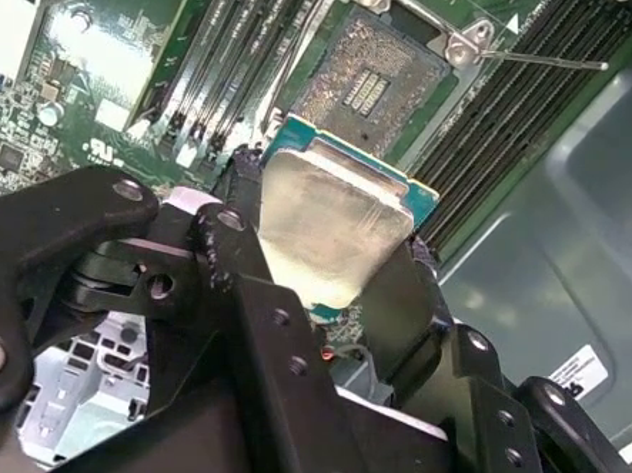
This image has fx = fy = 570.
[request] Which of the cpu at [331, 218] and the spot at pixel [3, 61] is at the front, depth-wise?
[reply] cpu at [331, 218]
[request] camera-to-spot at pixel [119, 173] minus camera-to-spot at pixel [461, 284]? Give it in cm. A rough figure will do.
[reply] -19
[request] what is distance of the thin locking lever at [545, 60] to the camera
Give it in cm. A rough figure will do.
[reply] 25
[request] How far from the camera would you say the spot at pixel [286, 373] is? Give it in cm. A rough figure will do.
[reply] 7
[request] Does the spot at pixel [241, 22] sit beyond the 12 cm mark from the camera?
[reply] yes
